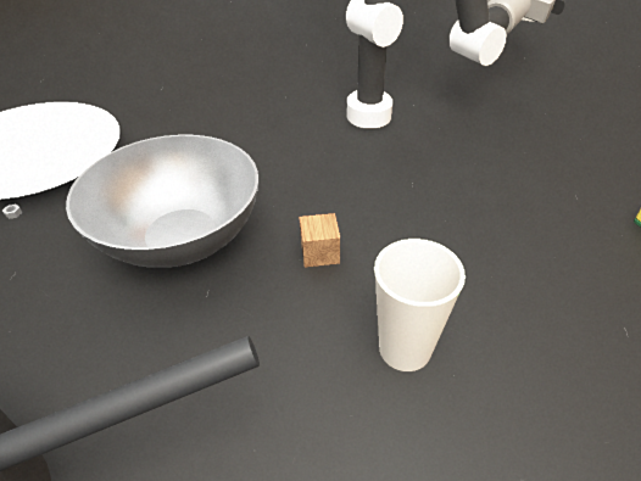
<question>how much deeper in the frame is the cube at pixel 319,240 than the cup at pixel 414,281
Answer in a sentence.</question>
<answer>Behind the cup at pixel 414,281, at a greater camera distance, sits the cube at pixel 319,240, by 79 millimetres.</answer>
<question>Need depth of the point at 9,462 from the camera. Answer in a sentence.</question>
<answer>The distance between the lens and the point at 9,462 is 308 millimetres.</answer>
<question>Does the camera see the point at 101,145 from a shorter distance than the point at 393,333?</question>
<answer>no</answer>
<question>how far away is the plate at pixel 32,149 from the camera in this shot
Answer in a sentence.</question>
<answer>The scene depth at the plate at pixel 32,149 is 706 millimetres.</answer>
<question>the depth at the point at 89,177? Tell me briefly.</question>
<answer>The point at 89,177 is at a depth of 552 millimetres.</answer>
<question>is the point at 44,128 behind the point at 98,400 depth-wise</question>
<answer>yes</answer>
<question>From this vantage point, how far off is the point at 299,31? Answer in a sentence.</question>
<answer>The point at 299,31 lies at roughly 1017 millimetres from the camera.</answer>
